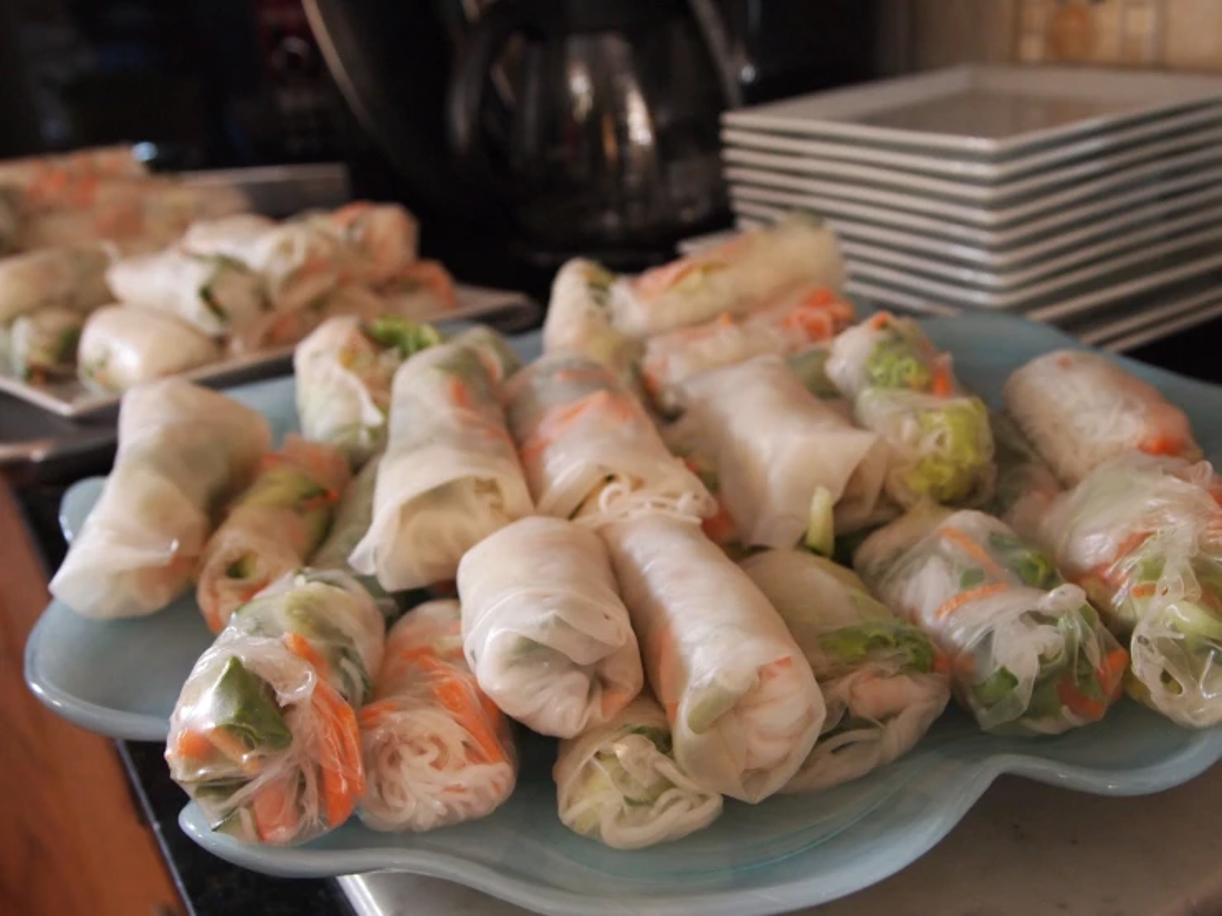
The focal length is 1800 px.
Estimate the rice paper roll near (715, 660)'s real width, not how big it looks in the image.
~0.038 metres

